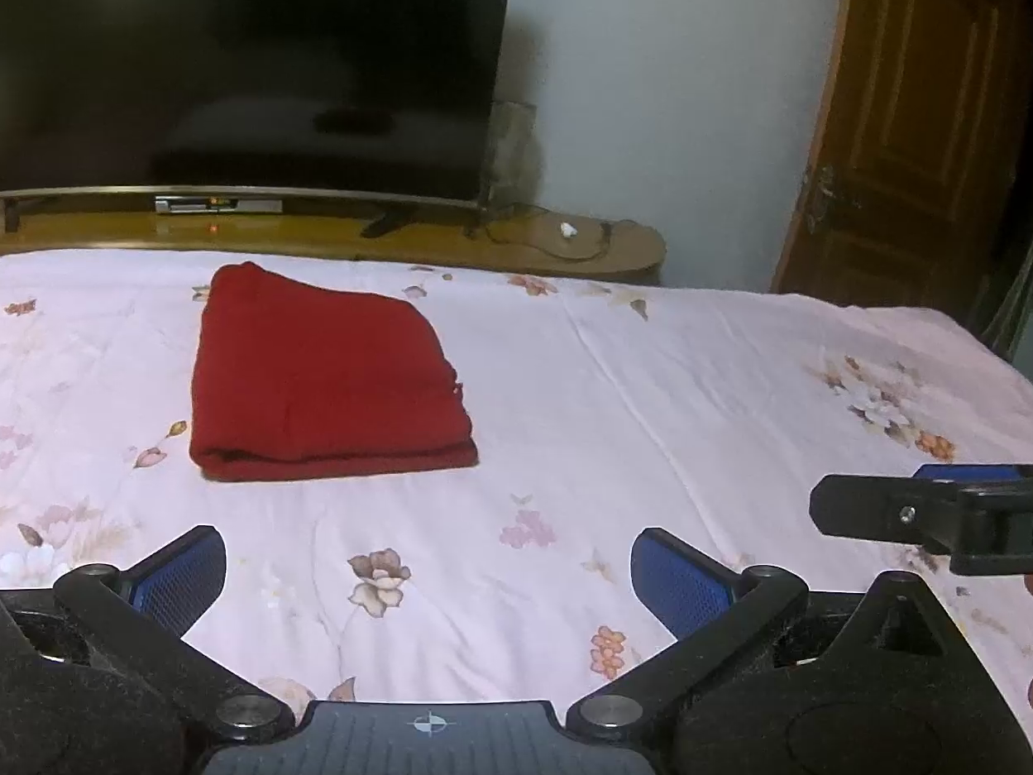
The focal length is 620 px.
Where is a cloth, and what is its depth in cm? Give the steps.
Location: (327, 384)
Opposite edges: (193, 372), (455, 372)
Apparent span = 455 - 193 = 262 px
Physical span ≈ 22.5 cm
Distance = focal length * physical span / apparent span = 620 * 22.5 / 262 = 53.2 cm
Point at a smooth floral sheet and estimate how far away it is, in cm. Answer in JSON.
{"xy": [679, 409], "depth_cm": 59.2}
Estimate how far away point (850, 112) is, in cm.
123.4
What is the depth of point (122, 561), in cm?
36.2
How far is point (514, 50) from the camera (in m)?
1.309
